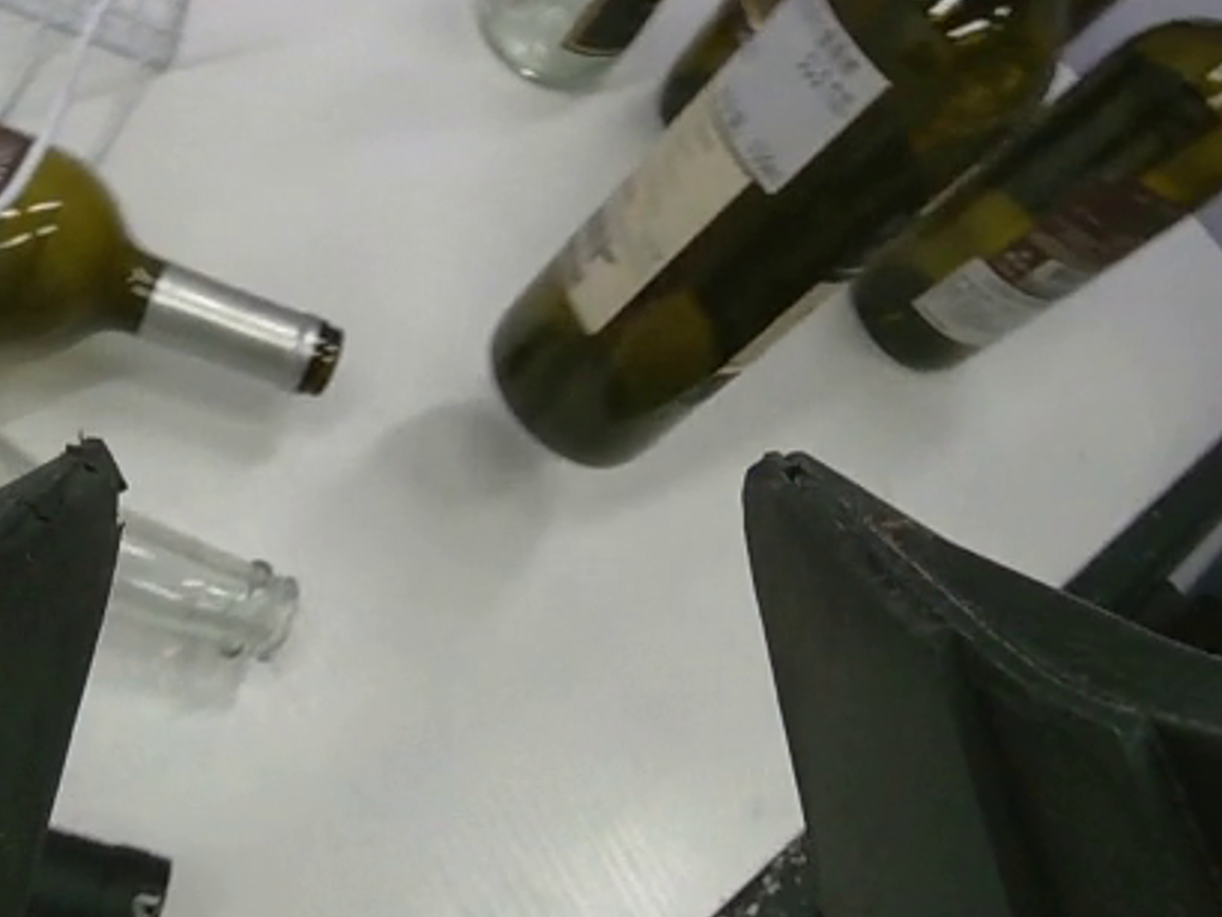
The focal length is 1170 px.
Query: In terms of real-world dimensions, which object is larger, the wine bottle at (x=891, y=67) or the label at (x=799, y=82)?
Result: wine bottle
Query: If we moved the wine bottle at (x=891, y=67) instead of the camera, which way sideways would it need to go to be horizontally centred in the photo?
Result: left
